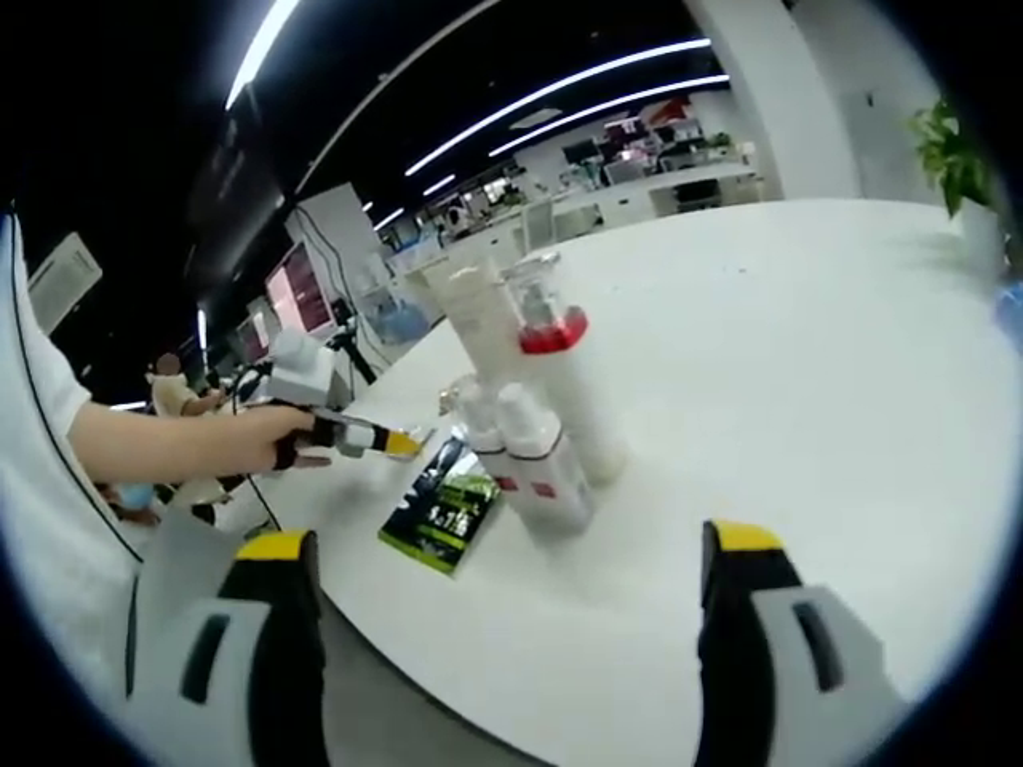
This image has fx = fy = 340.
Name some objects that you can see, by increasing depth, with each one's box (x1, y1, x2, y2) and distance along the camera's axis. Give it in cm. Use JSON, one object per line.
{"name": "clear bottle", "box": [505, 251, 628, 486], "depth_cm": 18.8}
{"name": "clear bottle", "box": [496, 382, 595, 532], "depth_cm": 19.2}
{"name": "clear bottle", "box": [454, 377, 523, 507], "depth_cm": 19.4}
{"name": "black green packet", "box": [377, 435, 500, 574], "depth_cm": 27.8}
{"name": "computer monitor", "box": [265, 243, 336, 334], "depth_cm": 72.5}
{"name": "computer monitor", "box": [238, 313, 270, 363], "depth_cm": 126.5}
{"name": "office chair", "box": [521, 200, 558, 254], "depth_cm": 189.0}
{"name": "office chair", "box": [673, 179, 722, 213], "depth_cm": 237.3}
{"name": "office chair", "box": [604, 160, 644, 185], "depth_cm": 321.0}
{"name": "computer monitor", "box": [563, 139, 601, 165], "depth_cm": 419.8}

